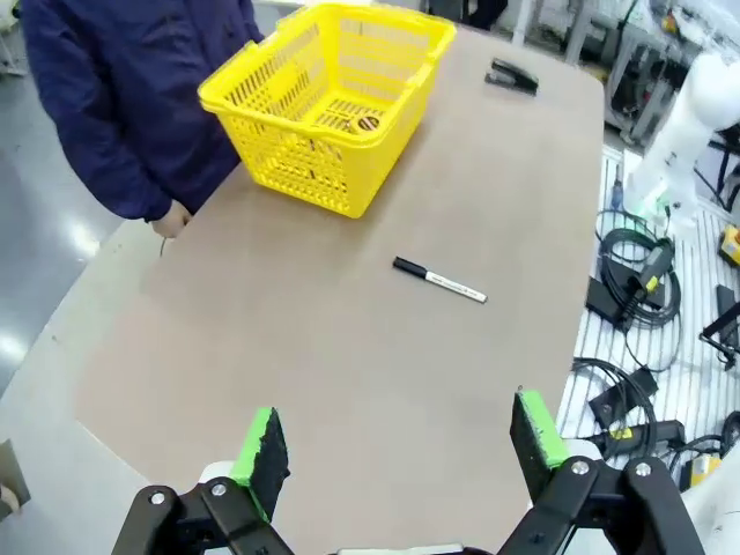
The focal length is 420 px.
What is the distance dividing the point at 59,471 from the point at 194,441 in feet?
4.231

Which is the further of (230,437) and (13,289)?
(13,289)

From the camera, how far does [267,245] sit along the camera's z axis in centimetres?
59.3

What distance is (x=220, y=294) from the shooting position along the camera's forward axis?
21.73 inches

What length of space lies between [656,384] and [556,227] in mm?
357

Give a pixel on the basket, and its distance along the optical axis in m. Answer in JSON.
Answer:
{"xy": [330, 98], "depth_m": 0.754}

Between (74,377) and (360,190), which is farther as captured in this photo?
(74,377)

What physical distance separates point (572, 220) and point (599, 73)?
2306mm

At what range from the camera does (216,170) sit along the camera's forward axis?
725 millimetres

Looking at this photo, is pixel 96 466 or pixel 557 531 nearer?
pixel 557 531

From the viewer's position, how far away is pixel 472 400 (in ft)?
1.603

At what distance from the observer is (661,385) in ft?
2.105

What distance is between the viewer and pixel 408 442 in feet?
1.518

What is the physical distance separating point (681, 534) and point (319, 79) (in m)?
0.799

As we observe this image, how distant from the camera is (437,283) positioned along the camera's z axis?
0.565m

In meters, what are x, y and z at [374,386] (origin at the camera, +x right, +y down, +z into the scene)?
(0.007, 0.128, 0.496)

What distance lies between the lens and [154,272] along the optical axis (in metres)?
0.565

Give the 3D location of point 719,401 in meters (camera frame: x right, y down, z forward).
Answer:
(0.729, 0.250, 0.620)
